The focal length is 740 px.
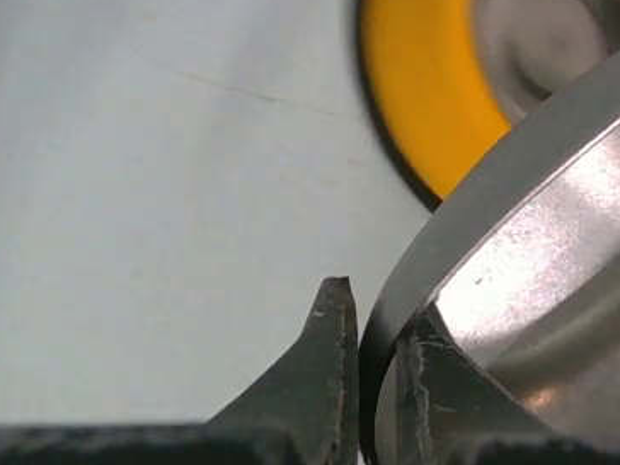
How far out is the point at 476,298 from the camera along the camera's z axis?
0.474 feet

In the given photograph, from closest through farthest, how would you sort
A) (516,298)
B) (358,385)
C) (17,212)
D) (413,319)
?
1. (358,385)
2. (413,319)
3. (516,298)
4. (17,212)

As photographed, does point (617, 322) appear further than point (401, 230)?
No

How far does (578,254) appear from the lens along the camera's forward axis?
0.489 ft

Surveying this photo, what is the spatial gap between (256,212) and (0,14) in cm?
12.5

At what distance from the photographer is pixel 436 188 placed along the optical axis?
1.106ft

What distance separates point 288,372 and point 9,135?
234mm

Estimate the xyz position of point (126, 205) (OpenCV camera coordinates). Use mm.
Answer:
(-73, -11, 307)

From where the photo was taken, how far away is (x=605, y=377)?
5.99 inches

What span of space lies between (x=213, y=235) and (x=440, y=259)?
0.685 ft

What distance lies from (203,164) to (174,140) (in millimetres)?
15

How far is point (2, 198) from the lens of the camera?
0.970 ft

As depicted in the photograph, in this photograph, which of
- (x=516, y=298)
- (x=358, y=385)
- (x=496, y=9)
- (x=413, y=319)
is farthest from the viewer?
(x=496, y=9)

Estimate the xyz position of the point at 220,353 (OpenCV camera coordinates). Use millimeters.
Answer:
(-37, 51, 317)

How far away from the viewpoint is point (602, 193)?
145mm

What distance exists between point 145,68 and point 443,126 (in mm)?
128

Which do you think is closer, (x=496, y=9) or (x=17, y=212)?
(x=17, y=212)

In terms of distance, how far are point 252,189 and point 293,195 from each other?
0.71 inches

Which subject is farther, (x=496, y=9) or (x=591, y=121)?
(x=496, y=9)

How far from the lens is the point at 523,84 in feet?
1.137

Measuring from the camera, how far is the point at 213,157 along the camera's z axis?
0.317 meters

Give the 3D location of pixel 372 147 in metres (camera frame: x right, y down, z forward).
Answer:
(0.029, -0.039, 0.335)

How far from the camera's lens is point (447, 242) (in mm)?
118
